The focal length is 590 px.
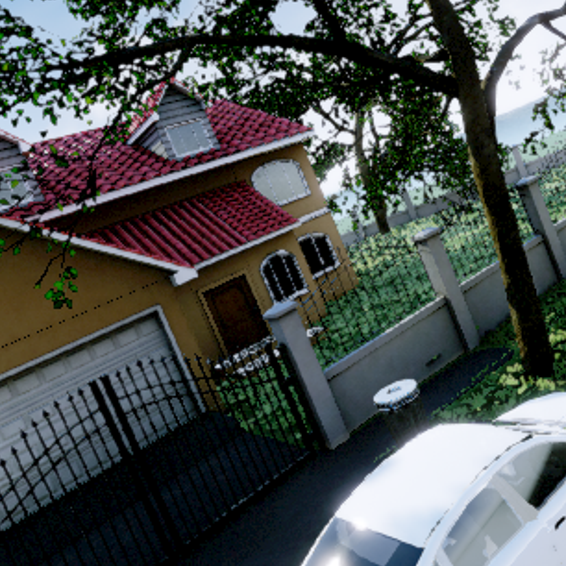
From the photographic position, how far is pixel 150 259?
12900mm

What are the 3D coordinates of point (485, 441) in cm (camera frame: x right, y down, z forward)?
(183, 140, 523)

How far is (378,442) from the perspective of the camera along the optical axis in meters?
9.34

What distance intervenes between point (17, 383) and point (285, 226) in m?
9.54

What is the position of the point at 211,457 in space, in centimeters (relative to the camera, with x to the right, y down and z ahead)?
(-127, 326, 1171)

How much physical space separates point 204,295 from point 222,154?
5.73 m

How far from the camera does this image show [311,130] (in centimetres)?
2222

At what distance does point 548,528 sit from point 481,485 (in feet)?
2.15

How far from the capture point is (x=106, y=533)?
10.4 meters

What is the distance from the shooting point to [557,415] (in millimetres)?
6018

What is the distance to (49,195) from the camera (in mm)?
18169

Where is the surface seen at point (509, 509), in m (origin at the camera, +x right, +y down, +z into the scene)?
(1.86, 1.83, 4.78)

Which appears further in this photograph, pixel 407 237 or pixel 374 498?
pixel 407 237

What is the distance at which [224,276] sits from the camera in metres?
18.3

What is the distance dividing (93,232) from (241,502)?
1174 centimetres

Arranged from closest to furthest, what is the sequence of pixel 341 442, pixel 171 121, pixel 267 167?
pixel 341 442, pixel 171 121, pixel 267 167

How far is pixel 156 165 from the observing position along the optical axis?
19759 mm

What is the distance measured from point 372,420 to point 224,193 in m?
12.2

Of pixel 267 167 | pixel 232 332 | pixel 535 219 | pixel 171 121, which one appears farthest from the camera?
pixel 267 167

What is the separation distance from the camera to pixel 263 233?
1867 cm

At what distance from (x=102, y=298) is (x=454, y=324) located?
717cm

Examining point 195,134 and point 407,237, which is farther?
point 407,237
